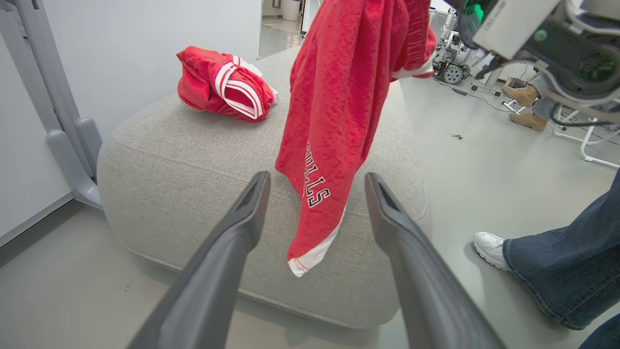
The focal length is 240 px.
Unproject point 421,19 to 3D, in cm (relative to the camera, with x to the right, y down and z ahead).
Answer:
(8.4, -12.6, 17.3)

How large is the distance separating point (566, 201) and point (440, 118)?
903 millimetres

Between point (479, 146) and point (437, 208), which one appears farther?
point (479, 146)

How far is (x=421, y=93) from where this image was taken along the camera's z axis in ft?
7.328

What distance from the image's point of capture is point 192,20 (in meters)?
0.757

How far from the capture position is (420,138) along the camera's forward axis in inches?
53.78

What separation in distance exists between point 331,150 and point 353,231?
0.155 meters

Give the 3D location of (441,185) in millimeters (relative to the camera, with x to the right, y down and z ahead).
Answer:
(568, 3, 1009)

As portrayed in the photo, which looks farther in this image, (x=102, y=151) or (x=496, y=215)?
(x=496, y=215)

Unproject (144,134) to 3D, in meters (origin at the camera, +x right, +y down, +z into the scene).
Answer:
(-0.261, -0.079, 0.360)

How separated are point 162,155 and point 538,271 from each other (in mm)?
896

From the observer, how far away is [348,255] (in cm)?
32.2

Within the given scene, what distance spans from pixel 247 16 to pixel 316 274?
1174 millimetres

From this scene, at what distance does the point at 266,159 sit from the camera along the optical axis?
0.346 metres

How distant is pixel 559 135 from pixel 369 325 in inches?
102.97

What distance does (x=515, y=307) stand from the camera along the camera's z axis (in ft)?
1.949

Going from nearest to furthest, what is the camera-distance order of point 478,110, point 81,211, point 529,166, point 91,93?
point 91,93
point 81,211
point 529,166
point 478,110

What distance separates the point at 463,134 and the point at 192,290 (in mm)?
1858

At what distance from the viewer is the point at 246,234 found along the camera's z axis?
0.086 m

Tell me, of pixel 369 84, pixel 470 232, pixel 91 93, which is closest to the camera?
pixel 369 84

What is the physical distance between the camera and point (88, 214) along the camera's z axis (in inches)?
24.32

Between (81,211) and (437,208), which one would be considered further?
(437,208)

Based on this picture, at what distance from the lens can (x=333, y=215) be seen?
0.703ft
